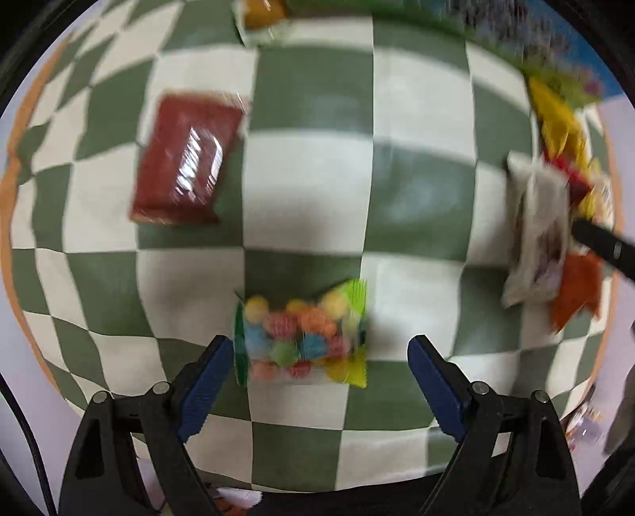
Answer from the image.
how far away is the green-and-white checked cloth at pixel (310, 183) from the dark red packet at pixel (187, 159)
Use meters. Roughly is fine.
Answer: 0.07 m
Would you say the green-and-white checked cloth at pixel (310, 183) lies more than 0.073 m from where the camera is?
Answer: yes
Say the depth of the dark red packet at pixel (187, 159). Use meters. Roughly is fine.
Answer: 0.10 m
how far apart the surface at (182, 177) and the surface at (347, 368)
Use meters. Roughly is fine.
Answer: 0.14 m
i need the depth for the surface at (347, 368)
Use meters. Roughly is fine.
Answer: 0.13 m
